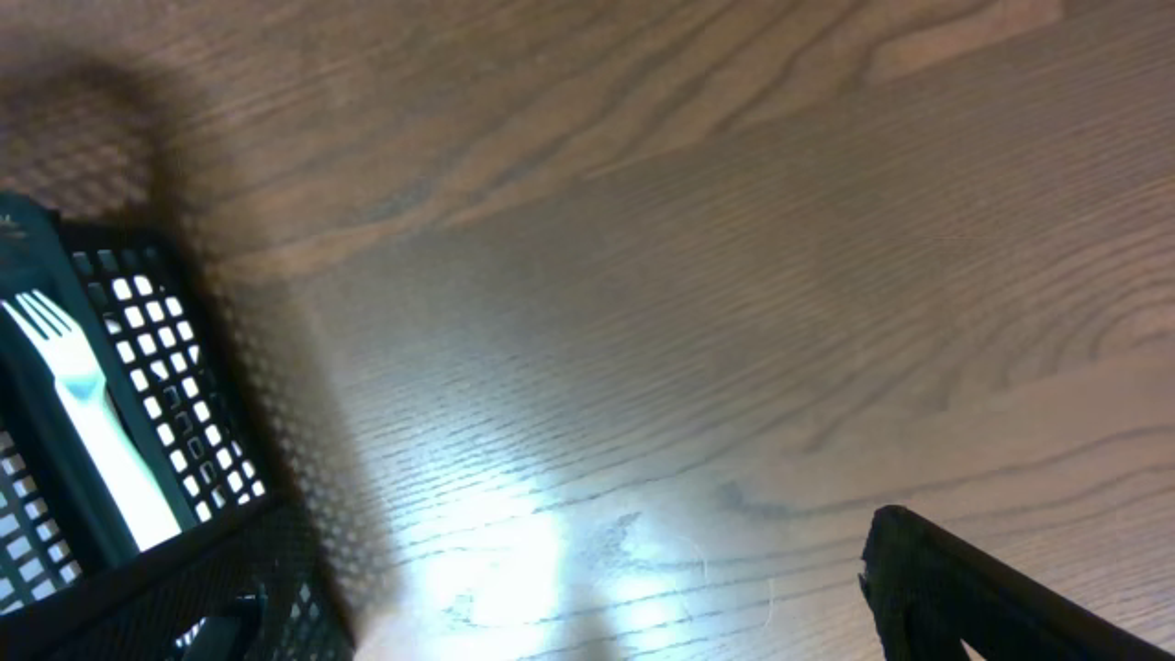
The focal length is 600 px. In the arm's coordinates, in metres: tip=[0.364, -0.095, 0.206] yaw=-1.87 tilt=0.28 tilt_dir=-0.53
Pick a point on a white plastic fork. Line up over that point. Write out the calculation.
White plastic fork: at (50, 329)
Going straight down, the gripper lands at: (557, 327)
Gap right in the picture ≈ -0.242 m
Gap up in the picture ≈ 0.003 m
Picture right, in the arm's axes = (cos(yaw), sin(yaw)) = (cos(-1.87), sin(-1.87)) = (-0.295, -0.956)
Picture up, in the arm's axes = (-sin(yaw), cos(yaw)) = (0.956, -0.295)
Move = gap right · picture right + gap up · picture up = -0.242 · (-0.295, -0.956) + 0.003 · (0.956, -0.295) = (0.074, 0.230) m
Target = tip + move = (0.364, -0.095) + (0.074, 0.230) = (0.438, 0.135) m
Distance to move = √(0.074² + 0.230²) = 0.242 m
Lined up to begin with (within 0.02 m)? 0.242 ≥ 0.02, so no
